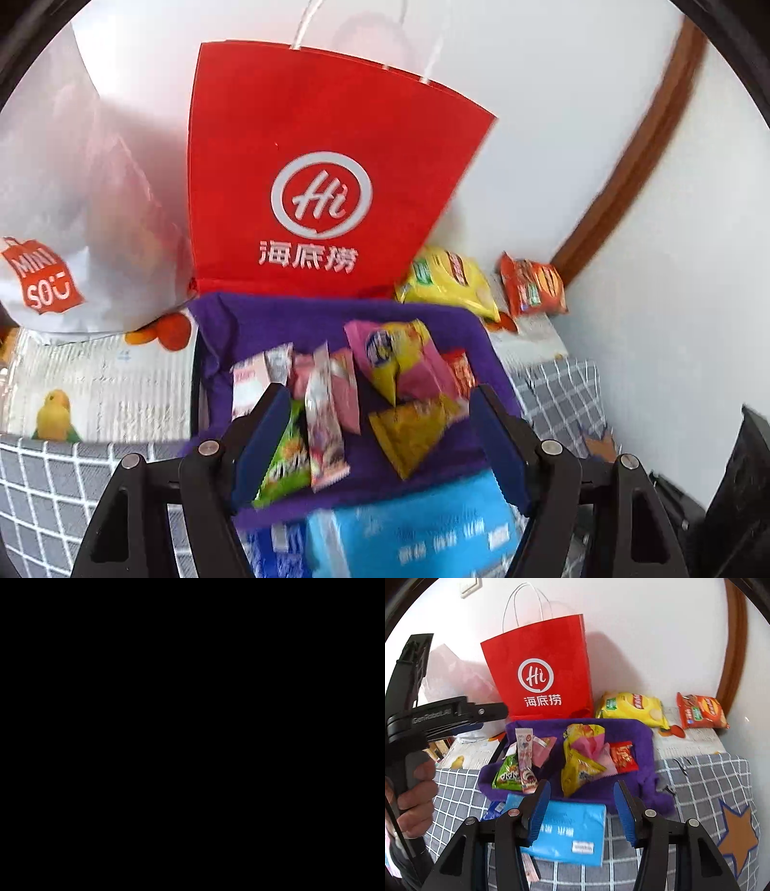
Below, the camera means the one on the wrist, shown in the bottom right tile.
A straight line from the snacks located at column 578, row 756 to the purple cloth located at column 644, row 734 would be 16.5 cm long.
The purple cloth located at column 644, row 734 is at a depth of 31.1 cm.
Relative to the camera, the snacks located at column 578, row 756 sit at a depth of 23.7 cm.
The spot at pixel column 451, row 752 lies at roughly 40.0 cm from the camera.
Measured from the camera, the closer of the spot at pixel column 546, row 815 and the spot at pixel column 478, row 807 is the spot at pixel column 546, row 815.
The camera depth at the spot at pixel column 644, row 668 is 37.8 cm.
Of the pair the spot at pixel column 638, row 694 and the spot at pixel column 509, row 765, the one farther out is the spot at pixel column 638, row 694.
